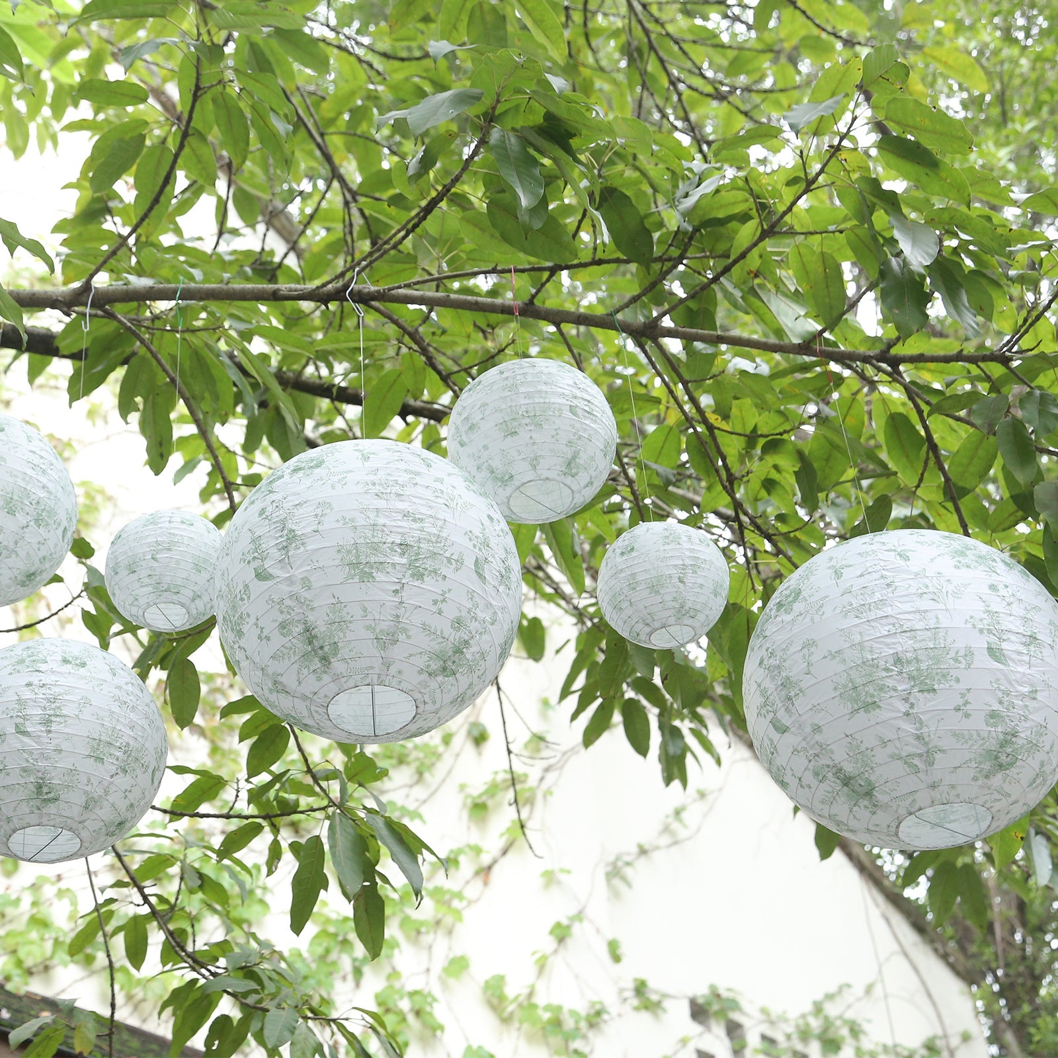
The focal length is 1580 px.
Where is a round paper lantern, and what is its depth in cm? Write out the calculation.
Pixel: (367, 590)
Endpoints: (217, 580), (520, 601)
Size in pixels = sqrt((520 - 217)^2 + (601 - 580)^2) = 304 px
Actual size ≈ 30.6 cm
Distance from the camera = focal length * actual size / size in pixels = 1580 * 30.6 / 304 = 159.0 cm
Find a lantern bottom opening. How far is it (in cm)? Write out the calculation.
Pixel: (945, 824)
Endpoints: (897, 833), (992, 817)
Size in pixels = sqrt((992 - 897)^2 + (833 - 817)^2) = 96 px
Actual size ≈ 10.1 cm
Distance from the camera = focal length * actual size / size in pixels = 1580 * 10.1 / 96 = 166.2 cm
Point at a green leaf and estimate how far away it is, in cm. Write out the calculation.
Pixel: (435, 109)
Endpoints: (379, 124), (484, 93)
Size in pixels = sqrt((484 - 379)^2 + (124 - 93)^2) = 109 px
Actual size ≈ 12.8 cm
Distance from the camera = focal length * actual size / size in pixels = 1580 * 12.8 / 109 = 185.5 cm
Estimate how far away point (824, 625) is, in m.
1.658
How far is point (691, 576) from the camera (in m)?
2.167
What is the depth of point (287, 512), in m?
1.601
